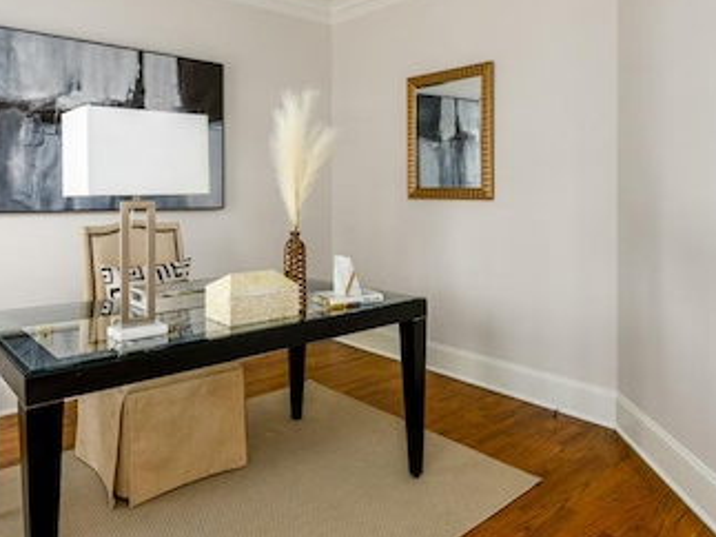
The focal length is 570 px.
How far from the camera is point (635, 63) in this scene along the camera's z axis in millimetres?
2525

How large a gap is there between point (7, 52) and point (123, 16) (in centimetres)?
69

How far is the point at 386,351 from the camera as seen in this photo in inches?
160

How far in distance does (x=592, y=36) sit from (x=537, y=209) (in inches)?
36.3

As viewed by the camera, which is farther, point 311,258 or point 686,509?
point 311,258

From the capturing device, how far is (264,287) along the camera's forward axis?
1.94 meters

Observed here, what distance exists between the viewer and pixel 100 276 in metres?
2.39

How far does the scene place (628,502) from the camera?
2247 mm

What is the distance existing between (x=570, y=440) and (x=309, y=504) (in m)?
1.29

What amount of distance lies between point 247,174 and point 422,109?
1.25 metres

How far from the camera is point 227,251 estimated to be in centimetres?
380

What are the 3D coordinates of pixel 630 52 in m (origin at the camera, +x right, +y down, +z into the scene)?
(1.24, -1.00, 2.56)

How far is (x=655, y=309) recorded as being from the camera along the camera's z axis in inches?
98.9

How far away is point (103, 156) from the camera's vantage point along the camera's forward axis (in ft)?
4.60

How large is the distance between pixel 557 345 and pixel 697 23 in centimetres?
169

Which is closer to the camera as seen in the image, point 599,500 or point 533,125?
point 599,500

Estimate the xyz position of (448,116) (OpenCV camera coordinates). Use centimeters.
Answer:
(56, -95, 346)

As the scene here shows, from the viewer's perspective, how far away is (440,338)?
375cm

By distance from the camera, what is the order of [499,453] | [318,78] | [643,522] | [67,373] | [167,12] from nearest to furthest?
[67,373]
[643,522]
[499,453]
[167,12]
[318,78]

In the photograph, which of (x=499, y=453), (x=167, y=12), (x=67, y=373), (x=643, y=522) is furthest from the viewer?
(x=167, y=12)

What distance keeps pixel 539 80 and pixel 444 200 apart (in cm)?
92

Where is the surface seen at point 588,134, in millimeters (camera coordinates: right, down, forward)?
(1159, -693, 2869)

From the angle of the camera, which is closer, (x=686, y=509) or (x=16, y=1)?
(x=686, y=509)
